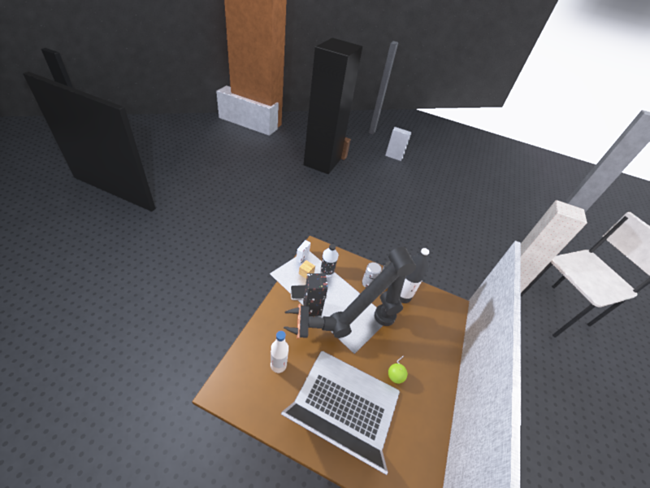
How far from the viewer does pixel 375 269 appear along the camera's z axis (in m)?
1.486

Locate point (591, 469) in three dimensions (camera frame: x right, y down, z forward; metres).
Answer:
(1.534, 1.300, 1.909)

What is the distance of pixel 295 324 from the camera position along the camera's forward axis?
1.379m

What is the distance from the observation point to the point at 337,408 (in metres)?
1.161

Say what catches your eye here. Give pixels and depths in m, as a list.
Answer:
- laptop (346, 408): 1.164 m
- bottle (329, 261): 1.493 m
- box (303, 251): 1.562 m

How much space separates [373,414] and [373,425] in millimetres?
36

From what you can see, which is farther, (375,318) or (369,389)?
(375,318)

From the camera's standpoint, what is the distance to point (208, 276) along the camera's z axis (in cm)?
248.5

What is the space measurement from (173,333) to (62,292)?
834 mm

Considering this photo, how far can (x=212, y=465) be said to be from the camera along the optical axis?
1687mm

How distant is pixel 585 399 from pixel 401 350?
5.738ft

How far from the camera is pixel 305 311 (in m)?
1.285

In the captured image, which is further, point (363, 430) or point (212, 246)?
point (212, 246)

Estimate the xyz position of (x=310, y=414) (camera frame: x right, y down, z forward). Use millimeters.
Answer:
(-47, 563, 1096)

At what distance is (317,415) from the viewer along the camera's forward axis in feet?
3.702

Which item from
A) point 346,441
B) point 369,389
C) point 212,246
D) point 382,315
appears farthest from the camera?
point 212,246

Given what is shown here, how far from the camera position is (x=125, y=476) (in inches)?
63.46

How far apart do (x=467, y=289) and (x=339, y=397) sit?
6.287 ft
